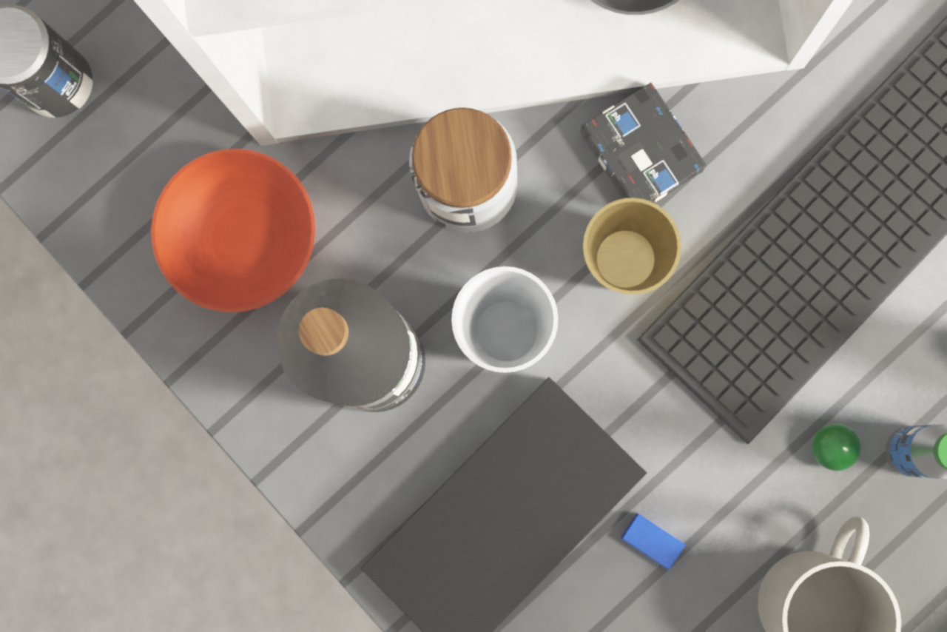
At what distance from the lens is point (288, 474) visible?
118.1 centimetres

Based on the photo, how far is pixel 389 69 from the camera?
3.927 feet

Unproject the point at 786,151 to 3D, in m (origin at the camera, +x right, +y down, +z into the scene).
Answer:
(0.274, -0.144, 1.192)

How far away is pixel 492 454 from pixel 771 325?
26.2 cm

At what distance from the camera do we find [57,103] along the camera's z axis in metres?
1.180

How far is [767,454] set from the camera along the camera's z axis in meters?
1.167

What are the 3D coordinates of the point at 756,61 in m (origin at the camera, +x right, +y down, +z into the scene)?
(0.247, -0.222, 1.185)

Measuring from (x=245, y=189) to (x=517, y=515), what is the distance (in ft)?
1.220

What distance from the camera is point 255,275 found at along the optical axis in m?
1.194

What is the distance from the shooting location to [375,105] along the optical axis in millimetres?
1194

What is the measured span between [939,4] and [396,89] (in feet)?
1.590

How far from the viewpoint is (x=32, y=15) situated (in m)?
1.105

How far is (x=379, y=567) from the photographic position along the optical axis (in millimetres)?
1135

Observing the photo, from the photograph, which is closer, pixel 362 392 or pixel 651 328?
pixel 362 392

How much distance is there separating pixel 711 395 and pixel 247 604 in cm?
110.5

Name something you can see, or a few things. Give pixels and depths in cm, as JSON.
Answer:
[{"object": "box", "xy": [504, 517], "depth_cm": 113.5}, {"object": "keyboard", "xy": [817, 252], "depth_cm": 116.8}]

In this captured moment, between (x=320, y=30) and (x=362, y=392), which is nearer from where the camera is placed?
(x=362, y=392)
